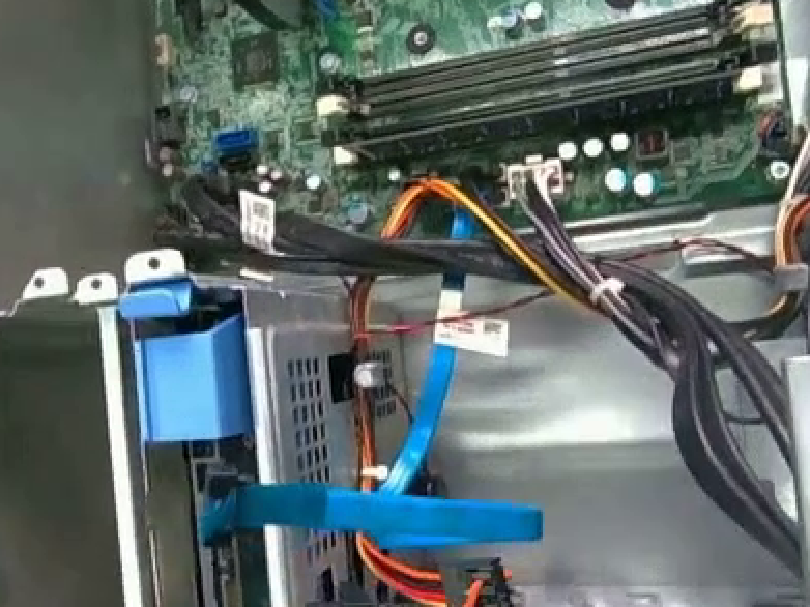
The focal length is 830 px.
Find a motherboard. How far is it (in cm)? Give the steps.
Position in the image: (494, 5)
Edge pixels: (158, 24), (777, 24)
Span in pixels = 777 − 158 = 619 px
Physical span ≈ 24.6 cm
Distance from the camera = focal length × physical span ÷ span in pixels = 830 × 24.6 ÷ 619 = 33.0 cm
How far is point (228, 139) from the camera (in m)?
0.347
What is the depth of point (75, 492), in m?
0.285
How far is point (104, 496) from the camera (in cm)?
30.3
